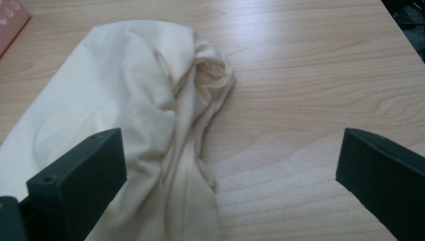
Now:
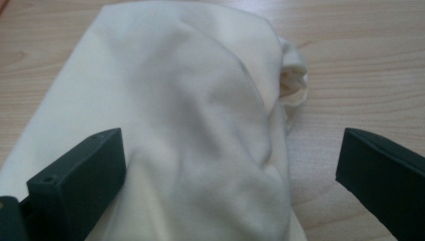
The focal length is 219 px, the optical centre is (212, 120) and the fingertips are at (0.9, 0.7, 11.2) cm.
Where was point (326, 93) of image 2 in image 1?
[252, 84]
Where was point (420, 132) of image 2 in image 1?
[317, 108]
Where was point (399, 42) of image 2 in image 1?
[312, 46]
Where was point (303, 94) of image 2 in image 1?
[224, 80]
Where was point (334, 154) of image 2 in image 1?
[252, 125]
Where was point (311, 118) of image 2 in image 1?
[238, 101]
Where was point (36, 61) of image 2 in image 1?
[40, 69]
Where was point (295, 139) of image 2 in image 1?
[224, 116]
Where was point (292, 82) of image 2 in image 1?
[213, 71]
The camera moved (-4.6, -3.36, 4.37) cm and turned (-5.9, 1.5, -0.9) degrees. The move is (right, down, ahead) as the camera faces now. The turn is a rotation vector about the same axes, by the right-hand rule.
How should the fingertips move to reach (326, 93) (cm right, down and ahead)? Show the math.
In image 1: (252, 84)
Lens distortion: small
With the camera's turn undone = (252, 84) rotated by (5.9, -1.5, 0.9) degrees = (248, 61)
Shift in x = 248 - 326 = -78 px
Pixels from centre = 248 - 212 = 36 px
Depth = (focal length · move right - pixels from centre · move ahead) / shift = (219 · (-4.6) - 36 · 4.37) / (-78) = (-1007.4 - 157.32) / (-78) = -1164.72 / (-78) = 14.9 cm
Right of the camera = (x - centre x) · depth / focal length = (326 - 212) · 14.9 / 219 = 7.8 cm
Down from the camera = (y - centre y) · depth / focal length = (93 - 120) · 14.9 / 219 = -1.8 cm
Offset = (right, down, depth) - fingertips = (7.8, -1.8, 14.9) - (0.9, 0.7, 11.2) = (6.9, -2.5, 3.7) cm
Would the fingertips close on that exact spot? no
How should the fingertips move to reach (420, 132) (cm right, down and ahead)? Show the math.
In image 1: (317, 108)
Lens distortion: small
With the camera's turn undone = (317, 108) rotated by (5.9, -1.5, 0.9) degrees = (311, 87)
Shift in x = 311 - 420 = -109 px
Pixels from centre = 311 - 212 = 99 px
Depth = (focal length · move right - pixels from centre · move ahead) / shift = (219 · (-4.6) - 99 · 4.37) / (-109) = (-1007.4 - 432.63) / (-109) = -1440.03 / (-109) = 13.2 cm
Right of the camera ≈ 12.7 cm
Down from the camera ≈ 0.7 cm
Offset = (right, down, depth) - fingertips = (12.7, 0.7, 13.2) - (0.9, 0.7, 11.2) = (11.8, 0.0, 2.0) cm
Would the fingertips close on that exact spot? no
